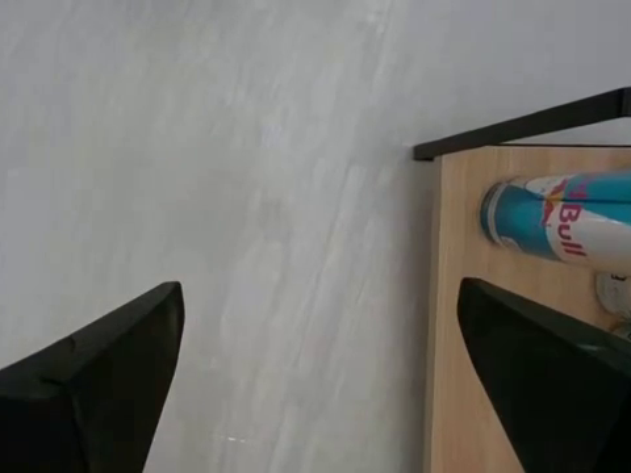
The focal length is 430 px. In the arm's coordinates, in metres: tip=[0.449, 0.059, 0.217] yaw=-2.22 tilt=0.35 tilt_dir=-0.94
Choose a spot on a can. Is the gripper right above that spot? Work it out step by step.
Can: pixel (613, 222)
Spot straight below the gripper: (262, 254)
Offset right in the image ≈ 0.151 m
Offset up in the image ≈ 0.024 m
Image right, in the arm's axes = (cos(yaw), sin(yaw)) = (cos(-2.22), sin(-2.22)) = (-0.605, -0.797)
Image up, in the arm's axes = (-sin(yaw), cos(yaw)) = (0.797, -0.605)
Move = offset right × image right + offset up × image up = 0.151 × (-0.605, -0.797) + 0.024 × (0.797, -0.605) = (-0.072, -0.135) m
Target = tip + move = (0.449, 0.059) + (-0.072, -0.135) = (0.377, -0.076) m
Distance to move = √((-0.072)² + (-0.135)²) = 0.153 m
Lined up (within 0.02 m)? 0.153 ≥ 0.02, so no
